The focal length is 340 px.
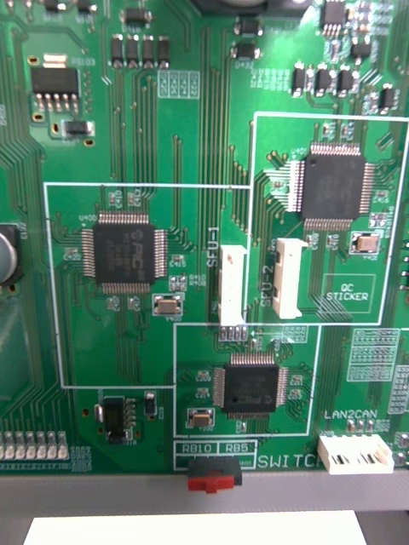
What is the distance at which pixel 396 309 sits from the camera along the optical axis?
6.0 cm

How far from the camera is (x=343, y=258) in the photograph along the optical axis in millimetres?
58

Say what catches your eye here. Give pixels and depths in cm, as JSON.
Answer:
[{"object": "board", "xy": [204, 255], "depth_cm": 5.7}]

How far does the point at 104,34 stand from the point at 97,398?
0.198ft

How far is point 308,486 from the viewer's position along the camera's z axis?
0.227 ft

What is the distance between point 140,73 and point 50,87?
0.014m

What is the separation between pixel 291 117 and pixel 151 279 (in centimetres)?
3.4

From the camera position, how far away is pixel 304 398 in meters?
0.064

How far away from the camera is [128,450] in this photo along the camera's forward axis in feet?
0.215

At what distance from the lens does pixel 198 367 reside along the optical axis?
2.42 inches

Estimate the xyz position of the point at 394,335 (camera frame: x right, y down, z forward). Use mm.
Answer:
(36, 11, 61)

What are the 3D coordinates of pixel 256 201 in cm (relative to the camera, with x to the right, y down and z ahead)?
(0.9, -1.2, 5.5)

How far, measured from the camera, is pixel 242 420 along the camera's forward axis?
65mm

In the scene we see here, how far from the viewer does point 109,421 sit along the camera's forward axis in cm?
6.3
